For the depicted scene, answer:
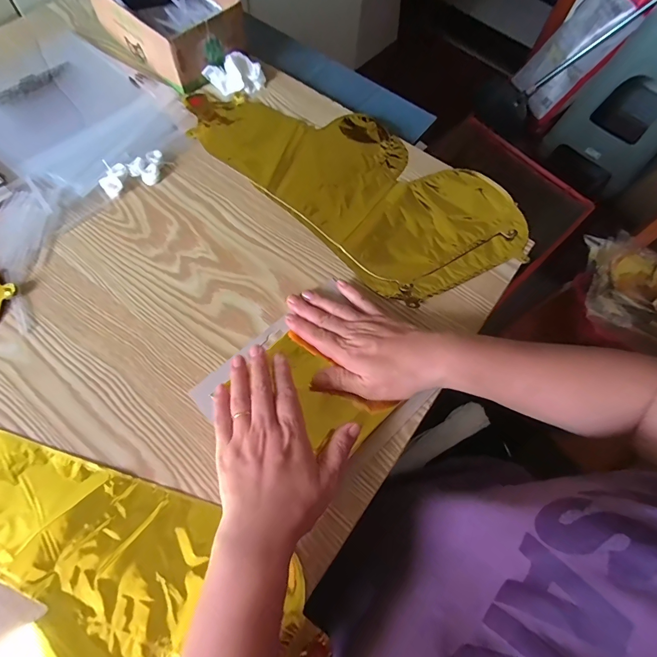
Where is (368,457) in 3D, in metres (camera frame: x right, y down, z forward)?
(0.037, 0.119, 0.347)

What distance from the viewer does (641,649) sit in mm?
164

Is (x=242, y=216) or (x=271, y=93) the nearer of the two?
(x=242, y=216)

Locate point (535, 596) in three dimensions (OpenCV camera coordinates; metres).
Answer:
(0.111, 0.143, 0.200)

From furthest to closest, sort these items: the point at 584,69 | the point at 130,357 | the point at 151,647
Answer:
the point at 584,69, the point at 130,357, the point at 151,647

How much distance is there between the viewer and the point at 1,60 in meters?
0.54

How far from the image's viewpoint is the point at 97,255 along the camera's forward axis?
16.46 inches

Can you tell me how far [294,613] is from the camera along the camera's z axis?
29.4cm

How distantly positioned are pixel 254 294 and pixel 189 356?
0.308 feet

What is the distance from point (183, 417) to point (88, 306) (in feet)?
0.53

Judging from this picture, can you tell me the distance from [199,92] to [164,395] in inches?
17.12

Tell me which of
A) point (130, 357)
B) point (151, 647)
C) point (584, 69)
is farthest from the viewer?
point (584, 69)

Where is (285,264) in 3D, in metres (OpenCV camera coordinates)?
(-0.049, -0.073, 0.425)

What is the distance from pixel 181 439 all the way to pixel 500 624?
0.28 meters

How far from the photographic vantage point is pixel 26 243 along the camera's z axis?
415 millimetres

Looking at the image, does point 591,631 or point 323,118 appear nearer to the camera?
point 591,631

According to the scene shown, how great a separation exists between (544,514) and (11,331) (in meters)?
0.49

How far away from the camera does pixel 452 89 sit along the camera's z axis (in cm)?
166.0

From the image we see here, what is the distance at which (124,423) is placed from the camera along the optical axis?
34.9 cm

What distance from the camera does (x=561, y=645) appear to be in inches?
7.06

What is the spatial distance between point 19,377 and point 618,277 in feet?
3.21

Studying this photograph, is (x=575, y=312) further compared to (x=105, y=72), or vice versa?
(x=575, y=312)

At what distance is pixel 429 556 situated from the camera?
0.952ft
